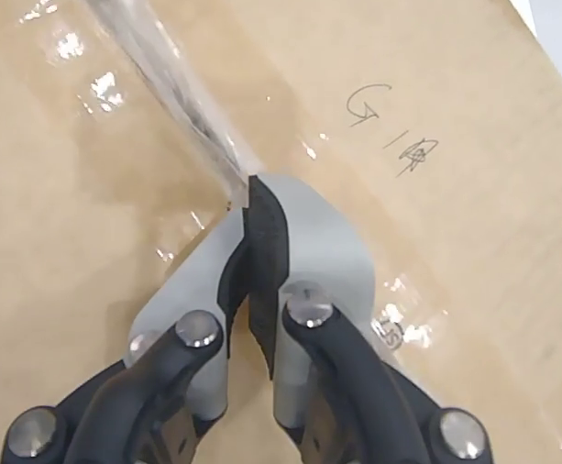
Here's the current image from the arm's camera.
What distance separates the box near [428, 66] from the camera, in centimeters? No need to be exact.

15

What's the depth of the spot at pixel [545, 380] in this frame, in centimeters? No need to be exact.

16

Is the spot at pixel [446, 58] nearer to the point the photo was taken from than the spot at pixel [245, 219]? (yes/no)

no

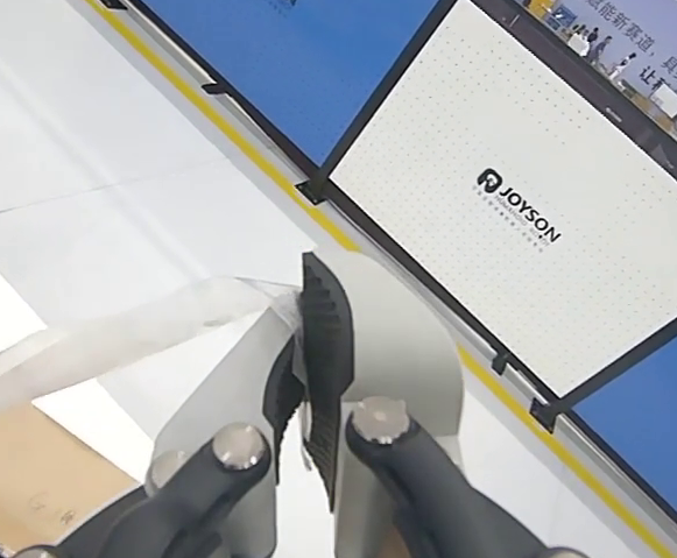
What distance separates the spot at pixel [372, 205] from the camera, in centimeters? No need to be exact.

236

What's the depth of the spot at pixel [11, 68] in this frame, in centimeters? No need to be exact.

182

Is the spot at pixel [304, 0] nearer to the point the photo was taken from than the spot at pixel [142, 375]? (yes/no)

no

